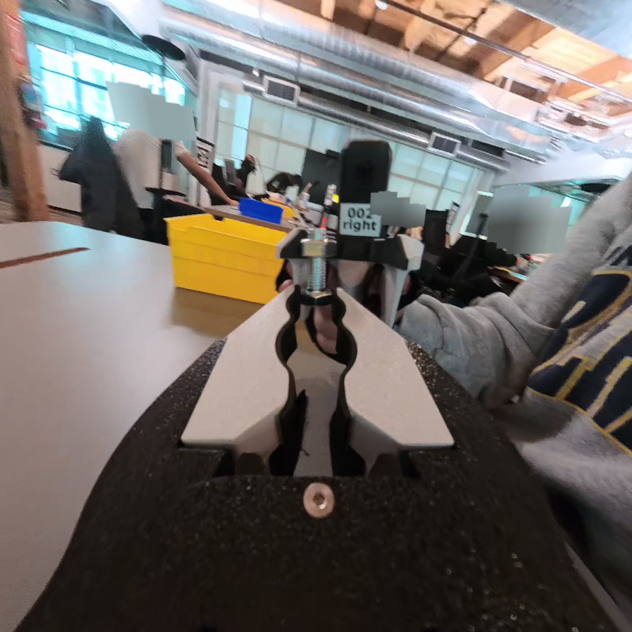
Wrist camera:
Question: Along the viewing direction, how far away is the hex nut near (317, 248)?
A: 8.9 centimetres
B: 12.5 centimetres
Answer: B: 12.5 centimetres

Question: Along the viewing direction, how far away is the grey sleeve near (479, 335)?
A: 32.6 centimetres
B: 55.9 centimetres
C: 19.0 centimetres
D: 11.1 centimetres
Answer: A: 32.6 centimetres

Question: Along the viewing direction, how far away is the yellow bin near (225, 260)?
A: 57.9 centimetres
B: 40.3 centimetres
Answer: B: 40.3 centimetres

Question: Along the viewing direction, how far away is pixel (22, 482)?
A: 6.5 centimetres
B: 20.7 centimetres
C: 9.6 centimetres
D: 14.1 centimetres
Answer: D: 14.1 centimetres

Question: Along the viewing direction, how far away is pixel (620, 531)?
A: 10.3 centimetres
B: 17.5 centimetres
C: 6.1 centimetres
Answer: B: 17.5 centimetres

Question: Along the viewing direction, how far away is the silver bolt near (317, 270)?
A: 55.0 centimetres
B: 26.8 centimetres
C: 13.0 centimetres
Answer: C: 13.0 centimetres

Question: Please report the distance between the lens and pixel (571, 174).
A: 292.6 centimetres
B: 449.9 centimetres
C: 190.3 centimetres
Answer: B: 449.9 centimetres

